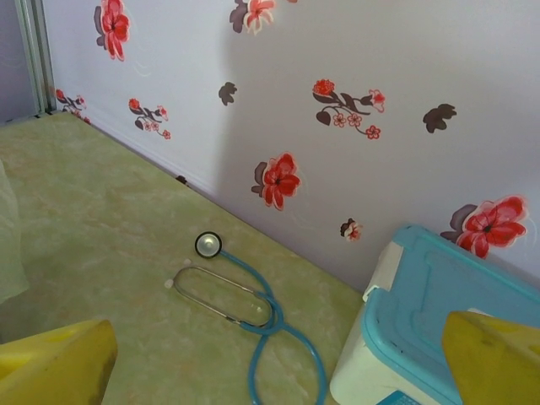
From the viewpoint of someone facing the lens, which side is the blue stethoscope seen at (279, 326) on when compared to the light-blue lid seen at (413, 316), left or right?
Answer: Right.
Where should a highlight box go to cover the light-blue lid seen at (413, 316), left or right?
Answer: Right.
